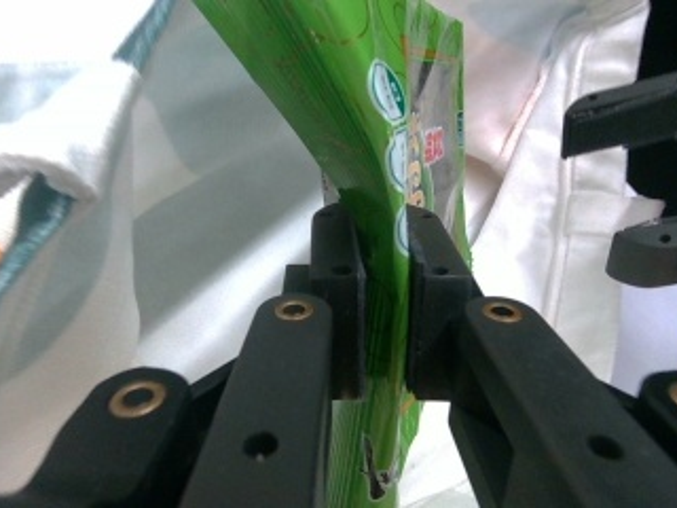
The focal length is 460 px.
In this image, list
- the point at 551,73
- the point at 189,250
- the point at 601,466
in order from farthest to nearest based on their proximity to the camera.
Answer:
the point at 551,73 > the point at 189,250 > the point at 601,466

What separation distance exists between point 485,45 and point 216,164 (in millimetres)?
157

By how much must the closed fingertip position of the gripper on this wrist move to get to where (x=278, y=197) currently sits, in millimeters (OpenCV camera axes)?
(-35, -23, 123)

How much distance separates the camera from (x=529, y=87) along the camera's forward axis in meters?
0.255

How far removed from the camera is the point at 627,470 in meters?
0.048

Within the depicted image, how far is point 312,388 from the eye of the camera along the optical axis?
60 mm

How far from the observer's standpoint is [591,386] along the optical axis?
0.060 m

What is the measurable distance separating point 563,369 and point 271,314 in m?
0.044

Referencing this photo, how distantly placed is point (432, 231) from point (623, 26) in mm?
218

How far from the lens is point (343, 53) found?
0.074m

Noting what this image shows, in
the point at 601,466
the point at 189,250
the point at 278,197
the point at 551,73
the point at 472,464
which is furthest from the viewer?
the point at 551,73

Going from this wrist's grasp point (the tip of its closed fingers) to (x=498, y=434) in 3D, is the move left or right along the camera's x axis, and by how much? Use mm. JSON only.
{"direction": "right", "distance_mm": 21}

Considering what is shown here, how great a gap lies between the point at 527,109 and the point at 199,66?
0.178 meters

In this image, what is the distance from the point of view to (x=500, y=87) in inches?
10.01

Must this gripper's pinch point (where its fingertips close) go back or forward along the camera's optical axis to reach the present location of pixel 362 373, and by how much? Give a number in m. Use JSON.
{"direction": "back", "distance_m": 0.021}

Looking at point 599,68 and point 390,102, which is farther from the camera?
point 599,68

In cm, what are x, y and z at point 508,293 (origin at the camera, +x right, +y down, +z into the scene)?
(8.6, 2.0, 23.1)

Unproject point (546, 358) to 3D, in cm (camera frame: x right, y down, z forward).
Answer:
(3.0, 1.5, 6.5)

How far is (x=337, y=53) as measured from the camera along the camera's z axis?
74 mm

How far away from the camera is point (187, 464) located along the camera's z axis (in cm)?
6.2

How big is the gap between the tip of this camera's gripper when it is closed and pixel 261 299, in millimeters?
111

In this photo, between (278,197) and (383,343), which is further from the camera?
(278,197)

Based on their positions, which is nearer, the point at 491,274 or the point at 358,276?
the point at 358,276

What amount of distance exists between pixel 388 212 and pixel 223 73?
13.2cm

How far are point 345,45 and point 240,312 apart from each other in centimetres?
14.8

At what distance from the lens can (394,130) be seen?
0.084 m

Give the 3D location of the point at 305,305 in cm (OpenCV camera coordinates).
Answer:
(-0.6, 0.9, 7.9)
